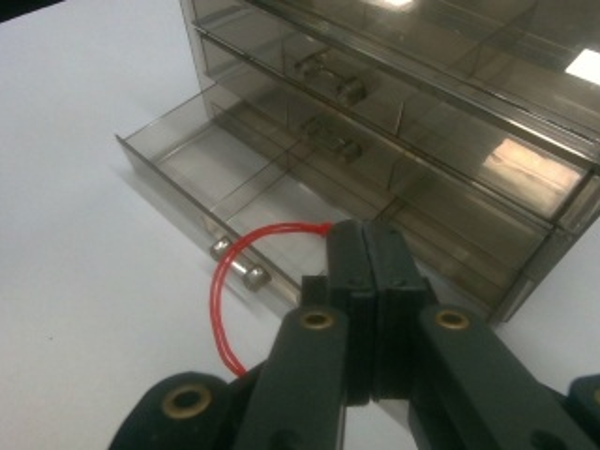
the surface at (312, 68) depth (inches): 7.3
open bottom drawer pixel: (209, 179)
